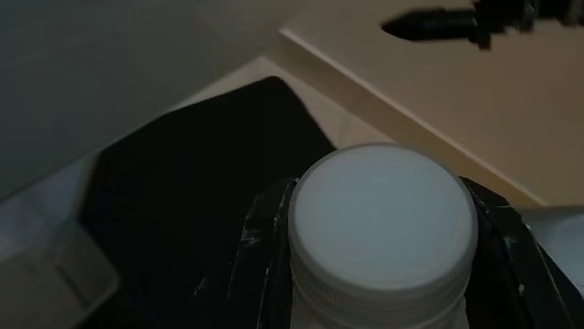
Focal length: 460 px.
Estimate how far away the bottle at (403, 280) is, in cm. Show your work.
True span ≈ 3.1 cm
Opposite edges: (293, 278), (467, 282)
Span in pixels = √((467 − 293)² + (282 − 278)²) = 174 px
Distance = focal length × true span ÷ span in pixels = 460 × 3.1 ÷ 174 = 8.2 cm
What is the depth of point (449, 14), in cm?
40.2
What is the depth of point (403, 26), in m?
0.41
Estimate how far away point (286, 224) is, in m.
0.08
